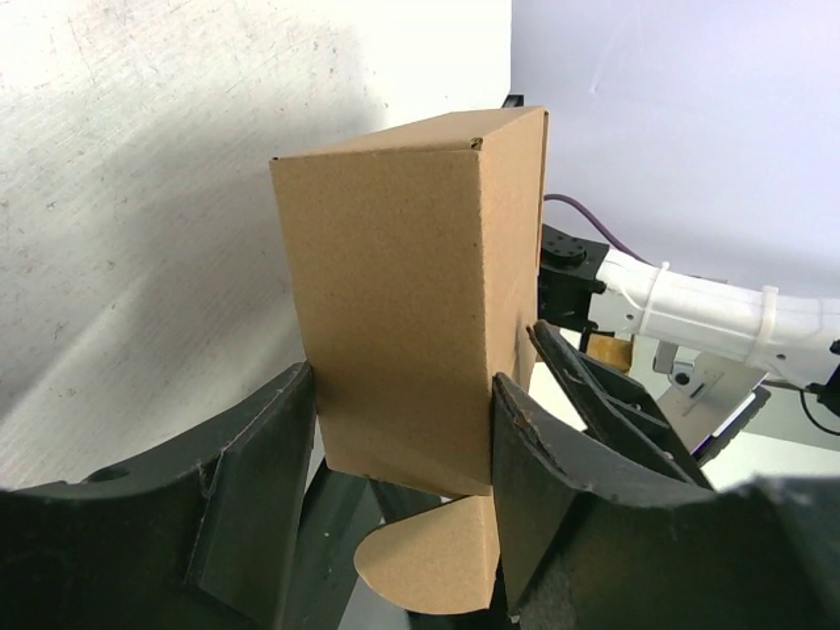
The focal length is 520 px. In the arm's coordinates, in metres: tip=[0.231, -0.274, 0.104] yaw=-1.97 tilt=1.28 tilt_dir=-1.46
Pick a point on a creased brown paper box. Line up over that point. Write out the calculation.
Creased brown paper box: pixel (412, 222)
Spot straight below the gripper: (153, 335)
Error right in the image: about -0.014 m (measured parallel to the ground, though from here the point appears right of the landing spot)
Error up in the image: about 0.049 m
Image right, in the arm's axes = (cos(yaw), sin(yaw)) = (cos(-1.97), sin(-1.97)) = (-0.389, -0.921)
Image up, in the arm's axes = (-sin(yaw), cos(yaw)) = (0.921, -0.389)
Move = error right * image right + error up * image up = -0.014 * (-0.389, -0.921) + 0.049 * (0.921, -0.389) = (0.051, -0.006) m
Goal = tip + move = (0.231, -0.274) + (0.051, -0.006) = (0.282, -0.280) m
Distance to move = sqrt(0.051^2 + (-0.006)^2) = 0.051 m
Lined up already (within 0.02 m)? 0.051 >= 0.02, so no
